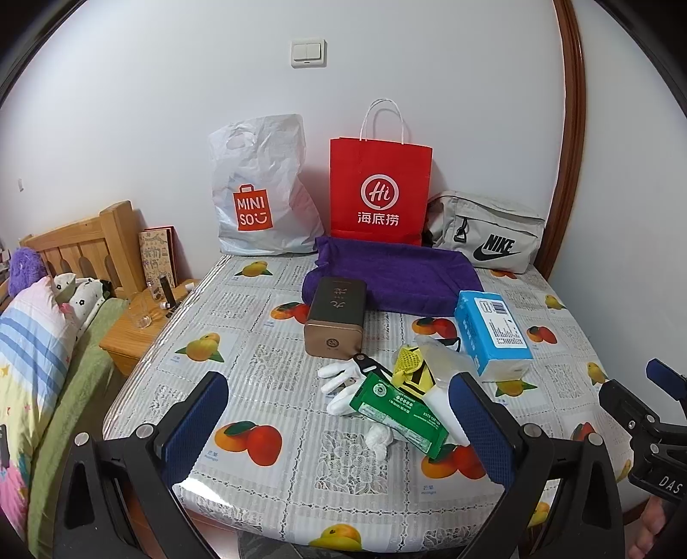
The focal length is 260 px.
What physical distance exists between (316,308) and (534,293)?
0.561m

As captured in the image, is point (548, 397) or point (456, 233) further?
point (456, 233)

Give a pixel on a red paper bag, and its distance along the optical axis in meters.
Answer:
(380, 189), 0.554 meters

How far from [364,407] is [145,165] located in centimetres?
94.3

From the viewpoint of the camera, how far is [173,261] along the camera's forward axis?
0.780m

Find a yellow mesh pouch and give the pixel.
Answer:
[408, 366]

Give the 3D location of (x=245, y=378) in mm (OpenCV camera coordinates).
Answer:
(-130, 110, 339)

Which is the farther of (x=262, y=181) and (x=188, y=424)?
(x=262, y=181)

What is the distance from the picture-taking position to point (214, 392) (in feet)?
0.302

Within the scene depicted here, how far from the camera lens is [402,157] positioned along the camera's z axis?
50.6cm

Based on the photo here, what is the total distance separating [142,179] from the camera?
645 mm

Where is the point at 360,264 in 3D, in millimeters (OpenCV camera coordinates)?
(48, -77, 588)

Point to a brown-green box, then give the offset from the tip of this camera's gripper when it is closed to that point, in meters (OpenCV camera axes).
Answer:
(335, 318), offset (-0.005, -0.008, 0.227)

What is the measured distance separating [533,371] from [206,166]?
3.070 ft

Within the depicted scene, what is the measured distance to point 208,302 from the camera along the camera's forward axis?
0.470 meters

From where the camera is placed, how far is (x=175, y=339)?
15.12 inches

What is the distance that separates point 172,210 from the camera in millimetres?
717

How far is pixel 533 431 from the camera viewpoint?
0.199 ft

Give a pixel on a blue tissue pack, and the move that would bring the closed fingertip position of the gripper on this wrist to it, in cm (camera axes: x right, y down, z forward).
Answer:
[494,331], offset (23.4, 1.5, 21.5)

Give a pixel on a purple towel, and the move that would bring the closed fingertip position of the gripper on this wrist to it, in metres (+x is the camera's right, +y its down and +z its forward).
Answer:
(399, 275), offset (0.131, -0.084, 0.427)

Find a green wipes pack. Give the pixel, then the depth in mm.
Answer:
[399,409], 283 mm

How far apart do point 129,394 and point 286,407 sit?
251 mm
